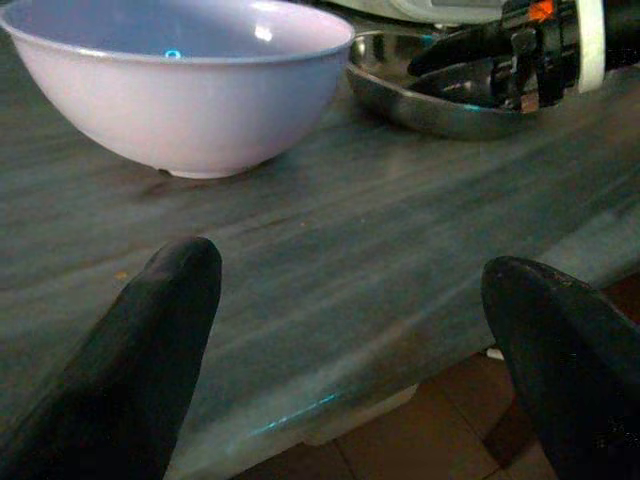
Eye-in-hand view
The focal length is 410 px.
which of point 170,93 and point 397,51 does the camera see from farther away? point 397,51
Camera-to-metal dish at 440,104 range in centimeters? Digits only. 25.4
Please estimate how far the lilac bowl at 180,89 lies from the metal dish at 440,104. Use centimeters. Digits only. 16.9
